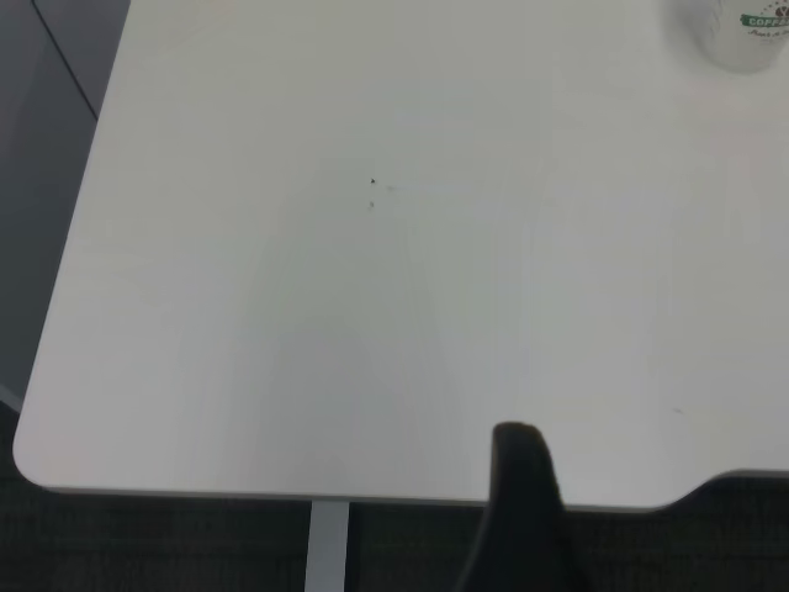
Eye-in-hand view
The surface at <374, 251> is 0 cm above the table.
